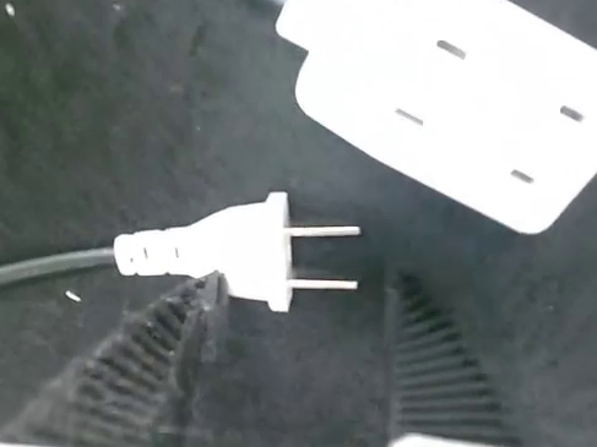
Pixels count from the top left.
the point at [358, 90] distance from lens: 8.4 centimeters
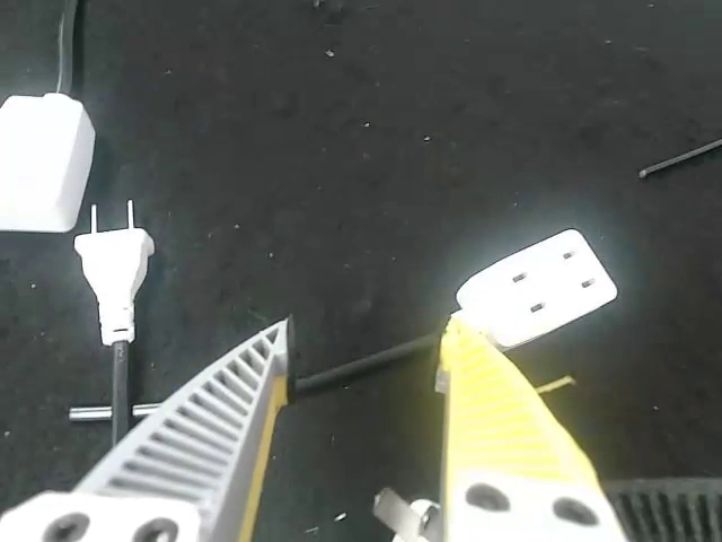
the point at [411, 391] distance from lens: 18.2 centimeters
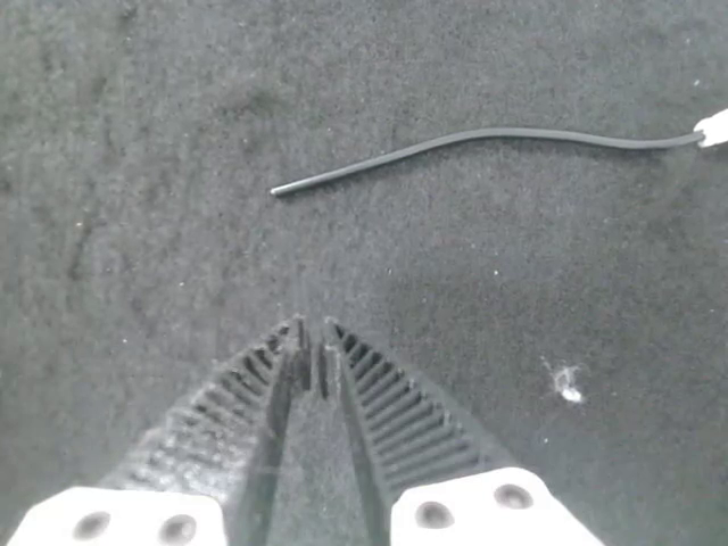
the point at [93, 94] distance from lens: 16.8 centimeters
